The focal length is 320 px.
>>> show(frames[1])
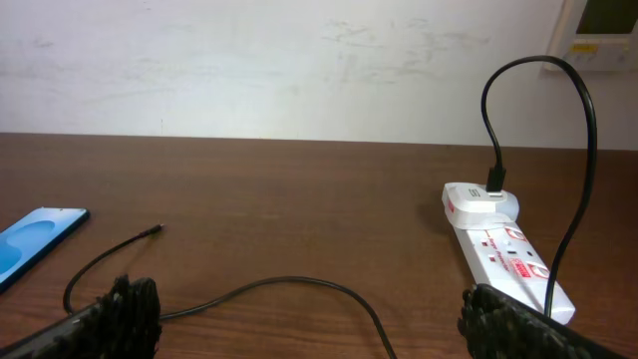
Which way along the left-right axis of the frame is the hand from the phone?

right

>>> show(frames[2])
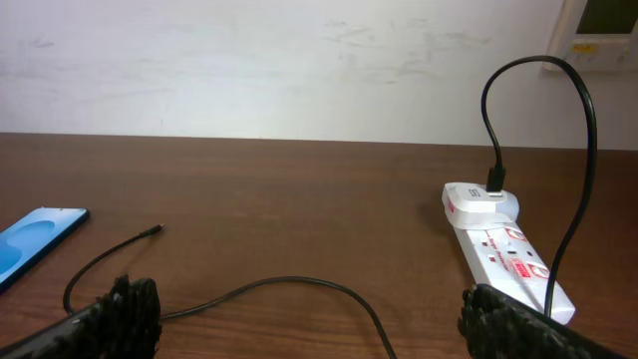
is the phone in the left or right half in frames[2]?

left

